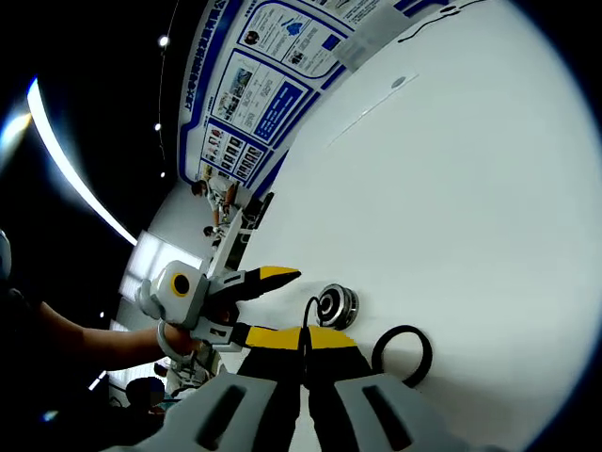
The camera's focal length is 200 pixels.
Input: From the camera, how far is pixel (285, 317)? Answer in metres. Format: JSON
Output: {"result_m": 0.259}
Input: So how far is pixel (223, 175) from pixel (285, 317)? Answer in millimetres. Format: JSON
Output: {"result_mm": 3865}
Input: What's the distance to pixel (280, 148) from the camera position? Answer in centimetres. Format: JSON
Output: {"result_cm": 270.2}
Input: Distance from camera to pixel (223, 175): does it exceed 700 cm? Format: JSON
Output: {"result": false}
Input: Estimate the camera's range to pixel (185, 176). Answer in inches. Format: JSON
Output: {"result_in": 152.1}
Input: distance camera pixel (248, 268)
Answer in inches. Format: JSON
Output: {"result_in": 22.0}
